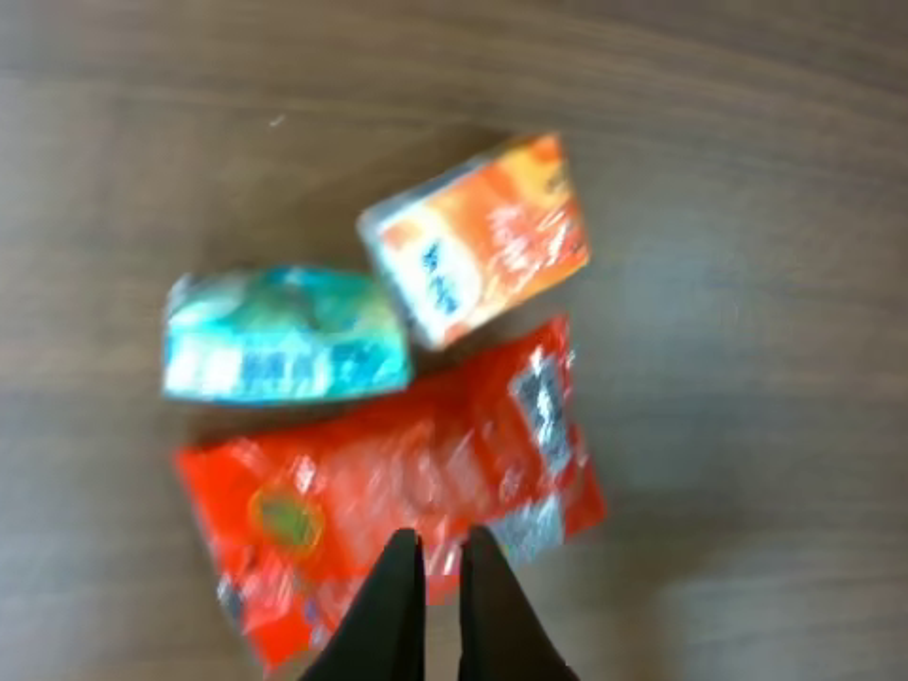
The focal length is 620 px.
[request] Before the grasp: does the orange pack seen at (x=475, y=239) fit within a 4.5 inches grip aperture? Format: JSON
[reply] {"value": true}
[request] Report the longest visible dimension of the orange pack seen at (x=475, y=239). (in inches) Format: JSON
[reply] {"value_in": 2.9}
[request] What's your best estimate of how long the teal pack seen at (x=286, y=331) is? (in inches) Format: JSON
[reply] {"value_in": 2.8}
[request] Could you check which is nearer to the camera, the orange pack seen at (x=475, y=239) or the teal pack seen at (x=286, y=331)? Format: JSON
[reply] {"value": "teal pack"}
